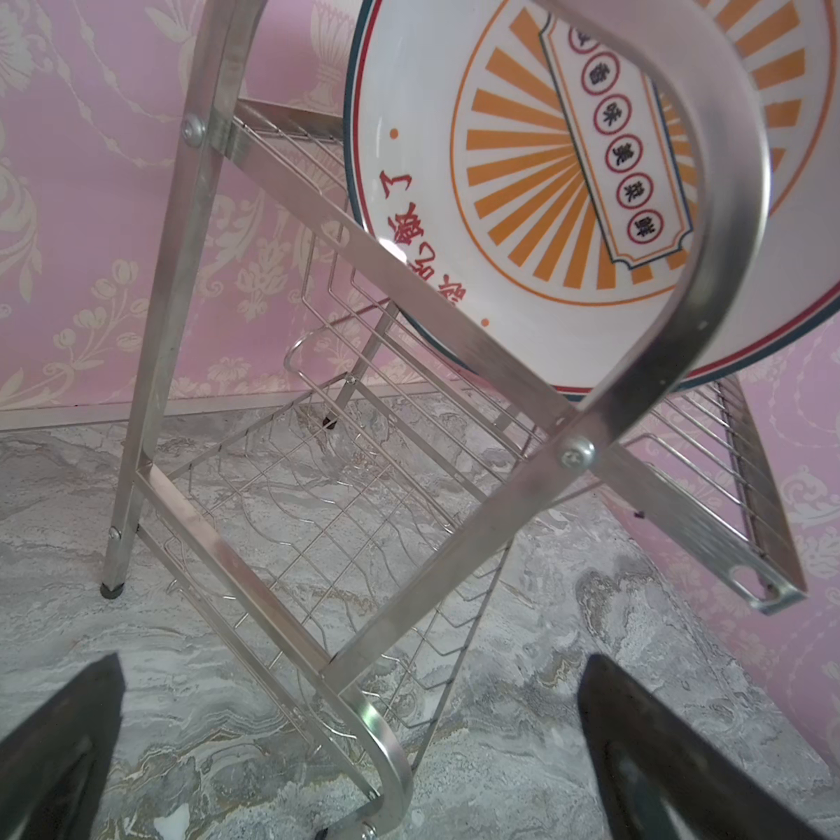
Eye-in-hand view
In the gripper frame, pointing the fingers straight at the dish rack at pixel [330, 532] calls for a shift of 1.7 cm left and 24.1 cm down.
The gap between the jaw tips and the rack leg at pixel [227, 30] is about 17.3 cm.
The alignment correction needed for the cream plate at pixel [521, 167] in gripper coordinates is 7.6 cm right and 8.5 cm up.
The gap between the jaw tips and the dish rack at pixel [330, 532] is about 40.9 cm.
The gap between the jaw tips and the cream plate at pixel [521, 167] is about 19.7 cm.
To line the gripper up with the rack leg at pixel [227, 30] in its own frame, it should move 3.6 cm left and 12.1 cm up.
